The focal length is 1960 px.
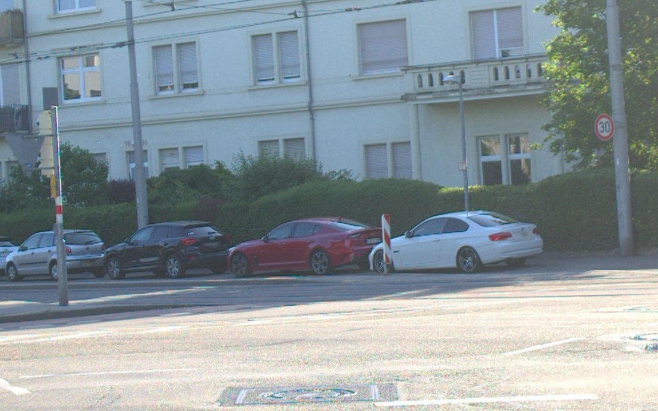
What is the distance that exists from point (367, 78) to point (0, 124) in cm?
1614

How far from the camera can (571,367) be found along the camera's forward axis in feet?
51.4

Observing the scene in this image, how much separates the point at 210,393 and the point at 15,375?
2.77 meters

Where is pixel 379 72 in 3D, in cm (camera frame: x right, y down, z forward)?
(181, -476, 7100)

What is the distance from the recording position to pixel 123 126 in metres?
76.2

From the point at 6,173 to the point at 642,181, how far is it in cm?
3963

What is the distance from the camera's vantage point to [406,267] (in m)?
40.8

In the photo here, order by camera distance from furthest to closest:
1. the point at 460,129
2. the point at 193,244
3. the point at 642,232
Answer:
the point at 460,129, the point at 193,244, the point at 642,232

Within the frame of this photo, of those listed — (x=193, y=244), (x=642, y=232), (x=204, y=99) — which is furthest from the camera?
(x=204, y=99)

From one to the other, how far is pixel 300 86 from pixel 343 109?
197cm

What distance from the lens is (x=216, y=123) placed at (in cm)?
7429

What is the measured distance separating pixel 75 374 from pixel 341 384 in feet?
8.83

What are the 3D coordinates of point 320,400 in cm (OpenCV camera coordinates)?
(-6, 137, 1383)

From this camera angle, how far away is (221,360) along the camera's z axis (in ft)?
57.0

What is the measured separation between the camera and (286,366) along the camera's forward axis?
16.6m

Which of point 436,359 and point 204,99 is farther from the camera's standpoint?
point 204,99

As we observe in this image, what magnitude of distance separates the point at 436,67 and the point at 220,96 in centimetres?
1005

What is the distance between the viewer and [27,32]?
77.2 meters

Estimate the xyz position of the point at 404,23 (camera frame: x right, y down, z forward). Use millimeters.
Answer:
(2678, -6473, 70511)

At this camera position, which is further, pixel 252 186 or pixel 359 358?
pixel 252 186

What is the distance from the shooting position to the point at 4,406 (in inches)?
560

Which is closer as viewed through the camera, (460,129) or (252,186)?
(252,186)

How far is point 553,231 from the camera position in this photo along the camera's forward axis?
45.0 m
